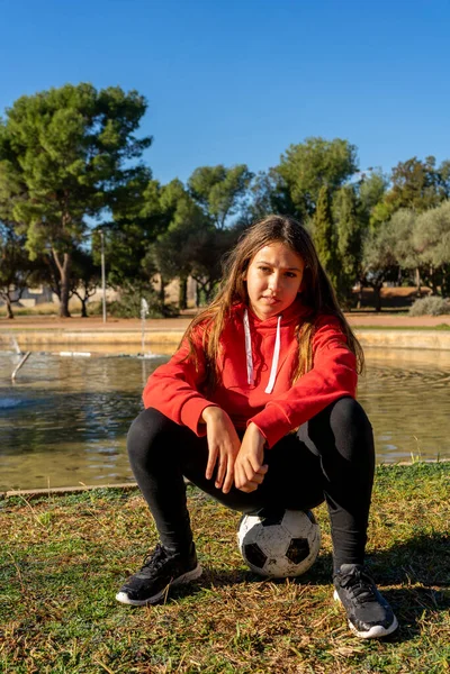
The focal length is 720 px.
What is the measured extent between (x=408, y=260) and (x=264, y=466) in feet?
123

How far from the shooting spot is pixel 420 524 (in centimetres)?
305

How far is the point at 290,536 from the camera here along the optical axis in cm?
248

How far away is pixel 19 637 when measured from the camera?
78.4 inches

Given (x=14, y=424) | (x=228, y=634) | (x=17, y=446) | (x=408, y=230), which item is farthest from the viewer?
(x=408, y=230)

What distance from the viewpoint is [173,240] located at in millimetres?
43312

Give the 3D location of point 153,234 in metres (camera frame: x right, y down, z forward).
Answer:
(-4.16, -5.99, 41.81)

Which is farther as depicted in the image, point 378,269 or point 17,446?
point 378,269

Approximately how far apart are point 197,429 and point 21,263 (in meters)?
42.5

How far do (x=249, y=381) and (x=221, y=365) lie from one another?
0.12 metres

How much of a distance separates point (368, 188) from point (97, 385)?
51.3 m

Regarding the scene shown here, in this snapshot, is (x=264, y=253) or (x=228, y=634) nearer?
(x=228, y=634)

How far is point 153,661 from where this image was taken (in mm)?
1870

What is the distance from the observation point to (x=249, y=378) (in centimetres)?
253

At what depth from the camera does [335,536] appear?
7.47 feet

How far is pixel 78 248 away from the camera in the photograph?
144 ft

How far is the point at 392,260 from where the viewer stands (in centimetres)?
4072

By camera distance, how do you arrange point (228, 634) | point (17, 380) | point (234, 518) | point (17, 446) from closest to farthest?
point (228, 634) → point (234, 518) → point (17, 446) → point (17, 380)

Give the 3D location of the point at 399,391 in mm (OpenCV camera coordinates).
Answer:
(2314, 722, 9500)

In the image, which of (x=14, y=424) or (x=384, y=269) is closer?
(x=14, y=424)

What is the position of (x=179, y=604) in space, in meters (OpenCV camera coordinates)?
(-0.14, 0.85, 2.27)

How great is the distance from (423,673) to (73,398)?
8006 millimetres

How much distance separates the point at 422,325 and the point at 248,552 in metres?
21.6
